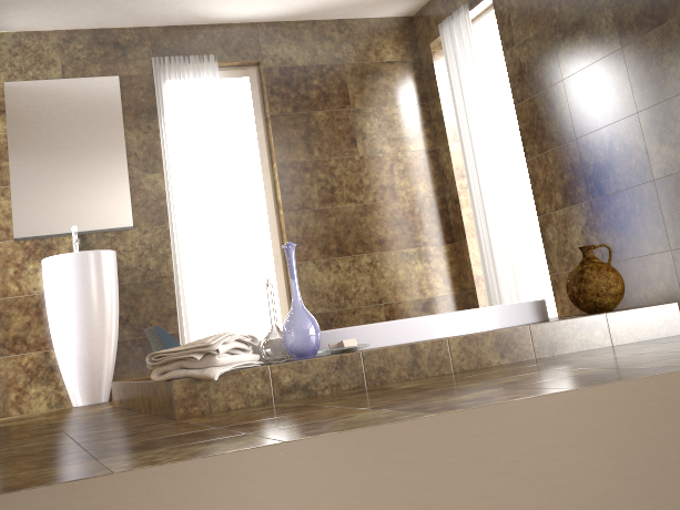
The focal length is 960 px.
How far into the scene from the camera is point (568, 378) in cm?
252

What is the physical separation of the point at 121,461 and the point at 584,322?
7.19 feet

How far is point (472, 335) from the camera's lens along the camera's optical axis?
3.61 meters

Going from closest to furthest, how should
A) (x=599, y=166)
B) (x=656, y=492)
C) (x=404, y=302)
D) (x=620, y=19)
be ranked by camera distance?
(x=656, y=492) → (x=620, y=19) → (x=599, y=166) → (x=404, y=302)

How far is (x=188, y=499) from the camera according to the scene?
1395 mm

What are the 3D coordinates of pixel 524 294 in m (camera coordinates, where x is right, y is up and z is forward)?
(1.17, -0.23, 6.29)

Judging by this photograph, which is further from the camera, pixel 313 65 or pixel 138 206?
pixel 313 65

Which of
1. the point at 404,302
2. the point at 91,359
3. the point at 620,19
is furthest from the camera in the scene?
the point at 404,302

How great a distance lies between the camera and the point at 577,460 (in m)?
1.24

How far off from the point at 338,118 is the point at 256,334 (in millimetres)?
2941

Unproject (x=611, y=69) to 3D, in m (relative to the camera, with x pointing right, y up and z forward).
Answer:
(1.46, 1.00, 5.12)

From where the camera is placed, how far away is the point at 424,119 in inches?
285

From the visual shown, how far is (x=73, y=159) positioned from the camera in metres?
6.37

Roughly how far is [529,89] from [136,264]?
280cm

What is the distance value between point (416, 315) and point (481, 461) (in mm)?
5695

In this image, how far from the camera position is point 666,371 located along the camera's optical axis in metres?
2.29

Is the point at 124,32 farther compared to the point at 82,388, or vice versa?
the point at 124,32

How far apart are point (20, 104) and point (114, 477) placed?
197 inches

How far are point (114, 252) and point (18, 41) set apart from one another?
164cm

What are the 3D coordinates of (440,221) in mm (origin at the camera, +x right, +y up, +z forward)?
(743, 258, 7180)

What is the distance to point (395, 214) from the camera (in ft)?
23.2

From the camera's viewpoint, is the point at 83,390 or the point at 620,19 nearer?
the point at 620,19

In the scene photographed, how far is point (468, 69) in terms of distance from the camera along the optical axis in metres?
6.54
